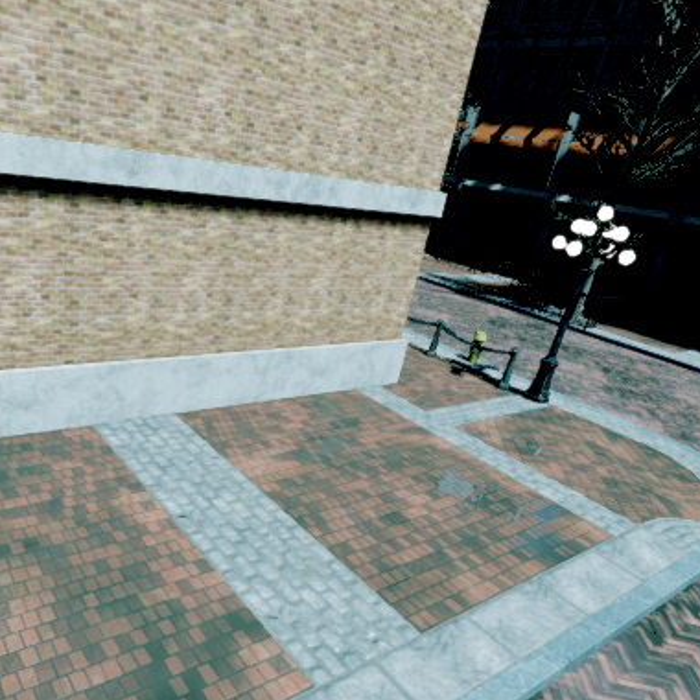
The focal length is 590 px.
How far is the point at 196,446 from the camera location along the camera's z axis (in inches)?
303

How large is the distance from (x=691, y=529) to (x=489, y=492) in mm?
2752

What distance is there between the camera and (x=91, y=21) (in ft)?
21.2

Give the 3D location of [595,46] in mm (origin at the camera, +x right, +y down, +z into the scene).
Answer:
(9377, -11606, 27200)

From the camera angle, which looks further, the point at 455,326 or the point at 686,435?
the point at 455,326

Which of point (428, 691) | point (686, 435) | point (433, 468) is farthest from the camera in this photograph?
point (686, 435)

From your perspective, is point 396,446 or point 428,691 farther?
point 396,446

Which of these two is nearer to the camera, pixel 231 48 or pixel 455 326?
pixel 231 48

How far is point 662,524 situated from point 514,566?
2.92m

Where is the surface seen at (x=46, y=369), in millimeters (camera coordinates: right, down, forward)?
(-3856, 251, 7058)

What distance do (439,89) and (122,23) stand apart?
5.22 metres

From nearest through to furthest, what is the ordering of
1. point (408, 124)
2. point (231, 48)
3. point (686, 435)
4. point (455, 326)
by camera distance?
point (231, 48)
point (408, 124)
point (686, 435)
point (455, 326)

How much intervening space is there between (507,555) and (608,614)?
3.75 feet

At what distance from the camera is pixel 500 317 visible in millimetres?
20845

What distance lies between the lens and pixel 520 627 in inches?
223

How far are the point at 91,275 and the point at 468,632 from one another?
593cm

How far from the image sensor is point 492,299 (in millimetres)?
23045

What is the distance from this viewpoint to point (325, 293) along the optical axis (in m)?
10.0

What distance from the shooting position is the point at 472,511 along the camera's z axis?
25.2 feet

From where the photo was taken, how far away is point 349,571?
5862 millimetres

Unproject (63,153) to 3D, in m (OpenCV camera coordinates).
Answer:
(-3.19, -2.13, 6.52)

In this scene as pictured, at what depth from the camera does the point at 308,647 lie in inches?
186

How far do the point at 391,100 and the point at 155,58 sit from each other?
3828 mm
